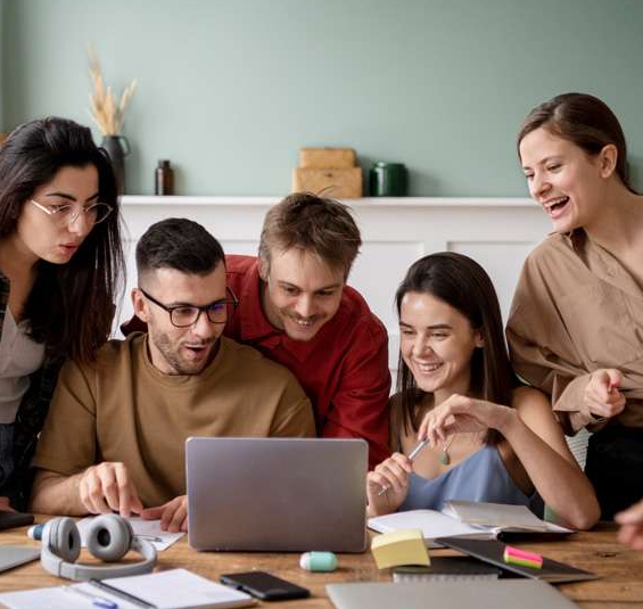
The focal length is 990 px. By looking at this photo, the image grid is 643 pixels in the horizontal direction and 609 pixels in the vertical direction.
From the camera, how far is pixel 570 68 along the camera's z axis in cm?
490

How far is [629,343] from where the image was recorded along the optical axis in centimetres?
232

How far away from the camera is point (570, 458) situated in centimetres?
218

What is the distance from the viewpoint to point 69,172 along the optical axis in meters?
2.15

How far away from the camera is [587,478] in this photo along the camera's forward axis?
232cm

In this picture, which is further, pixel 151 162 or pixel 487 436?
pixel 151 162

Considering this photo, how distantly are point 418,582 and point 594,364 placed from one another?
3.35ft

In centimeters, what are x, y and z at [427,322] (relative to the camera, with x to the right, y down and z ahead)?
(25, 4, 232)

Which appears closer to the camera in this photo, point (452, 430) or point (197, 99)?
point (452, 430)

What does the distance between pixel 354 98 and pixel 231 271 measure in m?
2.59

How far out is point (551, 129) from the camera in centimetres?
230

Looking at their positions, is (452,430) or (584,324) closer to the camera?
(452,430)

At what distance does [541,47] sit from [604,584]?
3804 millimetres

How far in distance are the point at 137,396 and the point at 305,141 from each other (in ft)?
9.70

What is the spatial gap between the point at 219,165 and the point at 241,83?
0.43 m

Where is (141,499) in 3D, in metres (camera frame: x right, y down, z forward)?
(-0.40, 0.43, 2.20)

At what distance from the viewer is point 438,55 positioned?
494 cm

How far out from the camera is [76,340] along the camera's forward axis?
227cm

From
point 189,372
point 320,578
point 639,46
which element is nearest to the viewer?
point 320,578

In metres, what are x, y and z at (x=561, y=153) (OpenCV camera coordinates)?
(0.55, -0.35, 2.28)

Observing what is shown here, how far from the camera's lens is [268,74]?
16.4 ft

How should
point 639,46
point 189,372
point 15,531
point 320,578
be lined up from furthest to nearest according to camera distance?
point 639,46 → point 189,372 → point 15,531 → point 320,578

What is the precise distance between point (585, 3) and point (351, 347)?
3152 millimetres
